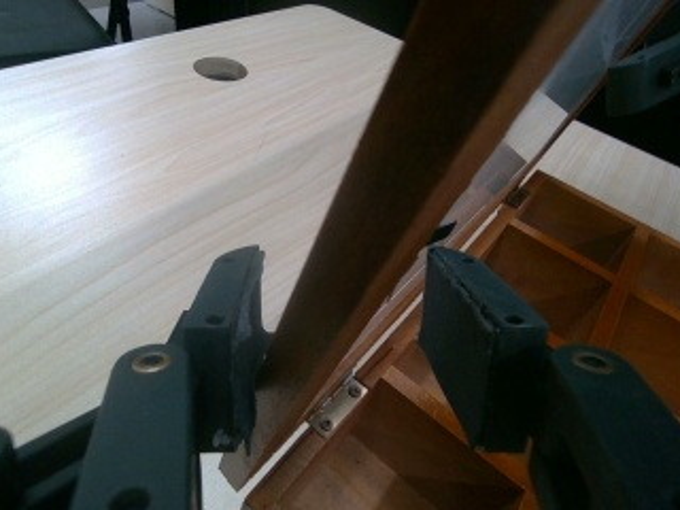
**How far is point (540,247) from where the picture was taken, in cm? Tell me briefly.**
Maybe 25.0 cm.

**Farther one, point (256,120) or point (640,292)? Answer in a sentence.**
Point (256,120) is farther.

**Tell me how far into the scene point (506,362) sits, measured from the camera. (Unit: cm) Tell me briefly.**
Approximately 7.2 cm.

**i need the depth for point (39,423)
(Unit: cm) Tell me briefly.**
Close to 17.3 cm.

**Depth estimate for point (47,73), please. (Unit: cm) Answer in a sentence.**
I'd estimate 35.0 cm.

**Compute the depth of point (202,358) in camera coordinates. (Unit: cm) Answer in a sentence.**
The depth is 7.1 cm.

